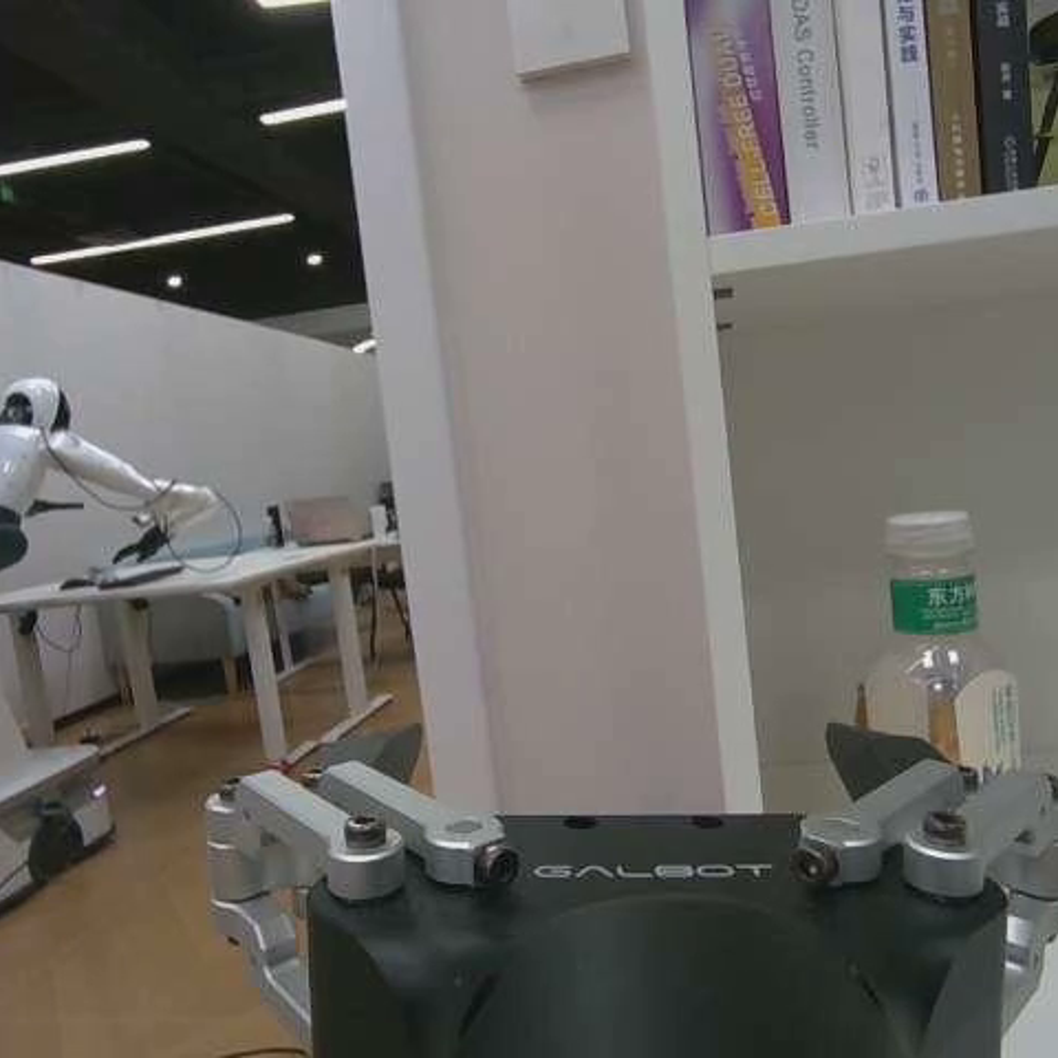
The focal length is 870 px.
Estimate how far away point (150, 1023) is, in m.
1.692
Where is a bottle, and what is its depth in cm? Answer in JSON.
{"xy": [937, 684], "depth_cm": 41.4}
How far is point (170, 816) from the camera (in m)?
2.778
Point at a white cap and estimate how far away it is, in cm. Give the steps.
Location: (926, 534)
Opposite edges: (887, 534), (970, 534)
Size in pixels = 970 - 887 = 83 px
Physical size ≈ 3.9 cm
Distance from the camera = focal length · physical size / size in pixels = 870 · 3.9 / 83 = 40.9 cm
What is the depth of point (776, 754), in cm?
66.2
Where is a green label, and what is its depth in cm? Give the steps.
Location: (926, 607)
Opposite edges: (894, 609), (975, 604)
Size in pixels = √((975 - 894)² + (609 - 604)²) = 81 px
Physical size ≈ 3.8 cm
Distance from the camera = focal length · physical size / size in pixels = 870 · 3.8 / 81 = 40.8 cm
